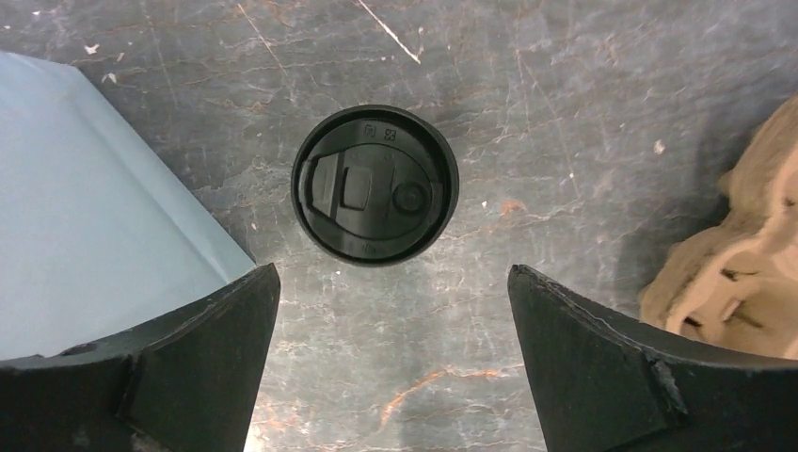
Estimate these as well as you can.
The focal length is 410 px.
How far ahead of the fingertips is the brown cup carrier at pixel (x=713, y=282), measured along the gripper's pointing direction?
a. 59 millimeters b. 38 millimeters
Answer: a
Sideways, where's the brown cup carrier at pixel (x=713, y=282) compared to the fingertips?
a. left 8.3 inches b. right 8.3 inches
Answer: b
